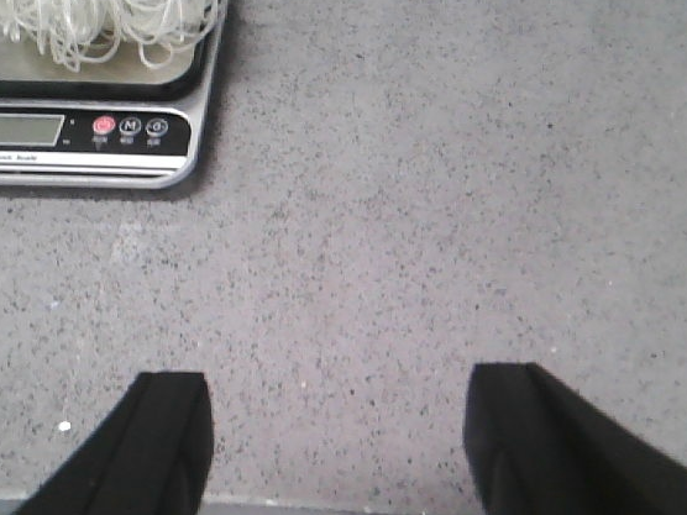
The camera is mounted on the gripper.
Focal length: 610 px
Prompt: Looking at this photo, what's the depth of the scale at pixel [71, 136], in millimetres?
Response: 326 millimetres

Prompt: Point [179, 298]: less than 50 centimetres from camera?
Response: yes

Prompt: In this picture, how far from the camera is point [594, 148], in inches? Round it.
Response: 14 inches

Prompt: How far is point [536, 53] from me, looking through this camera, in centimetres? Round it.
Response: 40 centimetres

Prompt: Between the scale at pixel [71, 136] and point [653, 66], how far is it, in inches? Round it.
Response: 14 inches

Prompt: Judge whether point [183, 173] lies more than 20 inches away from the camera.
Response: no

